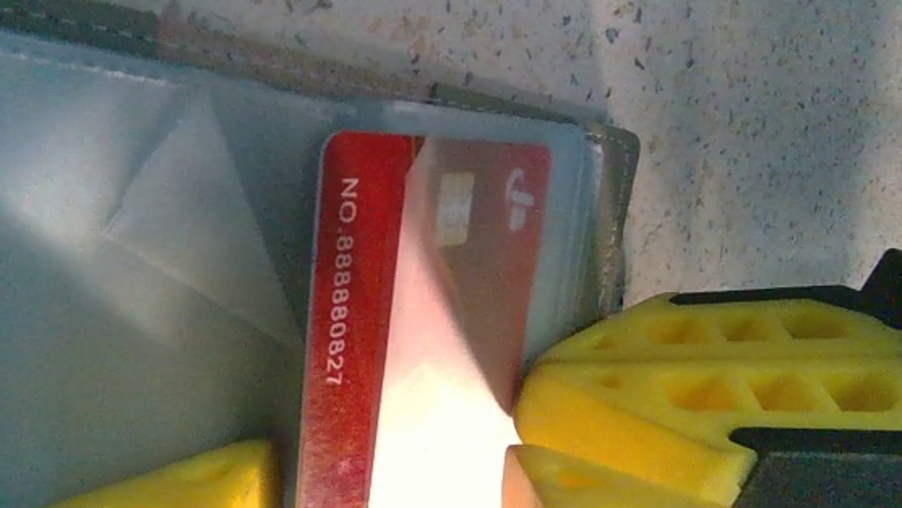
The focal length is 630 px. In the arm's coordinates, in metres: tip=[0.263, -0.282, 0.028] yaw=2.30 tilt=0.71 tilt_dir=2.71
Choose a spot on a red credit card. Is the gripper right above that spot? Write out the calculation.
Red credit card: at (383, 279)
Where the gripper would land: (362, 456)
Error right in the picture ≈ 0.000 m
Error up in the picture ≈ 0.030 m
Picture right, in the arm's axes = (cos(yaw), sin(yaw)) = (cos(2.30), sin(2.30)) = (-0.666, 0.746)
Picture up, in the arm's axes = (-sin(yaw), cos(yaw)) = (-0.746, -0.666)
Move = error right · picture right + error up · picture up = 0.000 · (-0.666, 0.746) + 0.030 · (-0.746, -0.666) = (-0.022, -0.020) m
Goal = tip + move = (0.263, -0.282) + (-0.022, -0.020) = (0.241, -0.302) m
Distance to move = √((-0.022)² + (-0.020)²) = 0.030 m
Lined up (within 0.02 m)? 0.030 ≥ 0.02, so no
